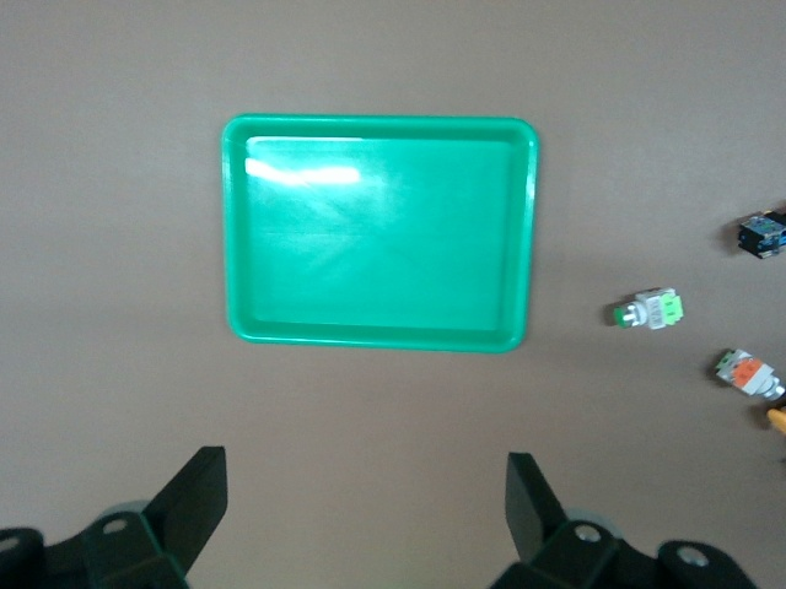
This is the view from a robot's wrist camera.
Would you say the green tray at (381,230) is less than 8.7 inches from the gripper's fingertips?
no
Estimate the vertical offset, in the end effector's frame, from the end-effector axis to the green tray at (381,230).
4.2 inches up
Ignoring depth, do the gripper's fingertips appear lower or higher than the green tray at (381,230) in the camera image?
lower
